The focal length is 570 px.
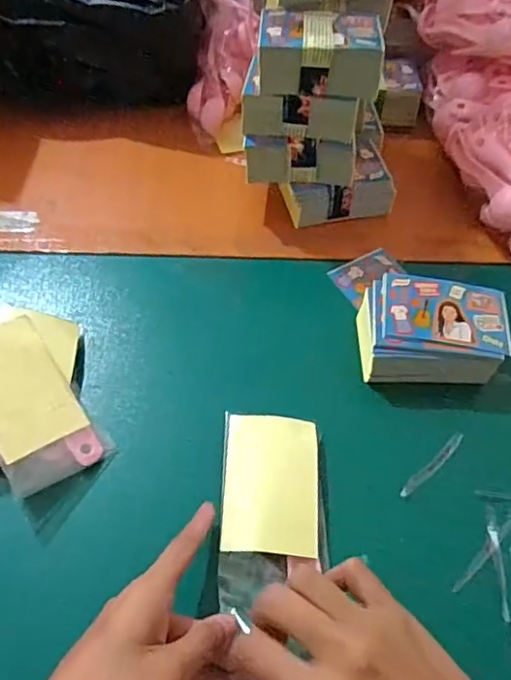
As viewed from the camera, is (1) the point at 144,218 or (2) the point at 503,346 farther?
(1) the point at 144,218

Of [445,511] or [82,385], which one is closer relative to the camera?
[445,511]

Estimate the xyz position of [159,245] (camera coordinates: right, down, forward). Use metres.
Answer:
(-0.085, -0.084, 0.505)

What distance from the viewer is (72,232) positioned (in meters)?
0.510

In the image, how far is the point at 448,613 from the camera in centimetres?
34.1

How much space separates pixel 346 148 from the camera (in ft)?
1.556

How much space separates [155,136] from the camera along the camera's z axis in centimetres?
62.3

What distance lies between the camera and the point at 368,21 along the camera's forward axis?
43.6 centimetres

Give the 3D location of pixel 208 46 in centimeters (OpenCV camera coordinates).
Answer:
(-4.6, -29.1, 56.1)

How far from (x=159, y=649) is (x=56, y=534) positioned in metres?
0.127

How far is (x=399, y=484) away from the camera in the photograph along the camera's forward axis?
0.390m

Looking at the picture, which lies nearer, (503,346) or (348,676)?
(348,676)

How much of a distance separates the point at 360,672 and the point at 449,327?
0.248 meters

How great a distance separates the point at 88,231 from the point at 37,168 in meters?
0.100

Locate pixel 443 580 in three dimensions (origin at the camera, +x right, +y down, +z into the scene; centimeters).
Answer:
(11.4, 14.6, 35.2)

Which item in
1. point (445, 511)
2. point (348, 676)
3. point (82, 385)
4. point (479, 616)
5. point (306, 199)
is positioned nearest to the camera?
point (348, 676)

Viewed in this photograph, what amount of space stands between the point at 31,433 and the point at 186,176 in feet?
0.984

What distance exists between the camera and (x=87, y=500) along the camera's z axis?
0.378m

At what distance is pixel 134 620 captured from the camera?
27.3cm

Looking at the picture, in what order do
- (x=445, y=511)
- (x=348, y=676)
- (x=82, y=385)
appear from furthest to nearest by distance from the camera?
(x=82, y=385) → (x=445, y=511) → (x=348, y=676)

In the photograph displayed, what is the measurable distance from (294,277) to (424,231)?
0.449 ft

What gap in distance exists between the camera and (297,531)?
0.356 meters

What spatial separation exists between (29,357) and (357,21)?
34.9cm
